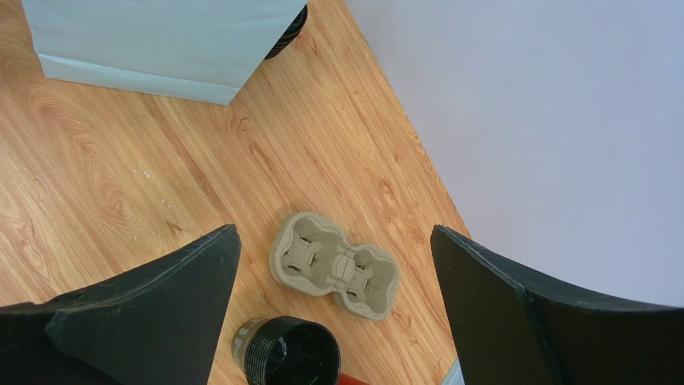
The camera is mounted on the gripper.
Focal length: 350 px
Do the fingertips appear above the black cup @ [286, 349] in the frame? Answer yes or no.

yes

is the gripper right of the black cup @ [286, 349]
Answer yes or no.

yes

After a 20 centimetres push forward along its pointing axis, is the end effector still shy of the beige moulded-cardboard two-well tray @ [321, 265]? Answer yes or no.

no

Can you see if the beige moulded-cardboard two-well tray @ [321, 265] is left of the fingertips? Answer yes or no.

yes

